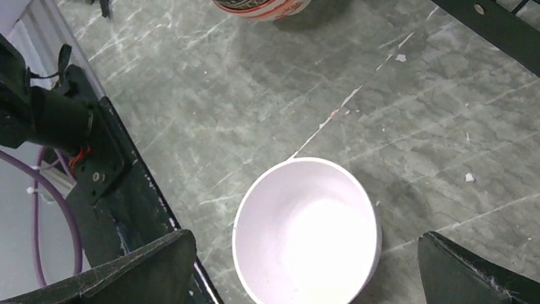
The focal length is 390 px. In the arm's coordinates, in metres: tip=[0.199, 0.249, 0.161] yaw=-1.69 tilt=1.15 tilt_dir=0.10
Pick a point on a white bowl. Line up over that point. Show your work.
White bowl: pixel (307, 234)
Spot straight below the gripper: (407, 257)
Offset right in the image ~ -0.079 m
Offset up in the image ~ 0.020 m
Image right, in the arm's axes = (cos(yaw), sin(yaw)) = (cos(-1.69), sin(-1.69)) = (-0.119, -0.993)
Image up, in the arm's axes = (-sin(yaw), cos(yaw)) = (0.993, -0.119)
Move = offset right * image right + offset up * image up = -0.079 * (-0.119, -0.993) + 0.020 * (0.993, -0.119) = (0.029, 0.076) m
Goal = tip + move = (0.199, 0.249) + (0.029, 0.076) = (0.228, 0.325) m
Length of the move = sqrt(0.029**2 + 0.076**2) = 0.081 m
Already lined up (within 0.02 m)? 0.081 >= 0.02, so no
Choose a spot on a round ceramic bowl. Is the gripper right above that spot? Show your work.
Round ceramic bowl: pixel (273, 6)
Spot straight below the gripper: (407, 257)
Offset right in the image ~ -0.083 m
Offset up in the image ~ 0.198 m
Image right, in the arm's axes = (cos(yaw), sin(yaw)) = (cos(-1.69), sin(-1.69)) = (-0.119, -0.993)
Image up, in the arm's axes = (-sin(yaw), cos(yaw)) = (0.993, -0.119)
Move = offset right * image right + offset up * image up = -0.083 * (-0.119, -0.993) + 0.198 * (0.993, -0.119) = (0.206, 0.059) m
Goal = tip + move = (0.199, 0.249) + (0.206, 0.059) = (0.405, 0.308) m
Length of the move = sqrt(0.206**2 + 0.059**2) = 0.214 m
Lined up (within 0.02 m)? 0.214 >= 0.02, so no
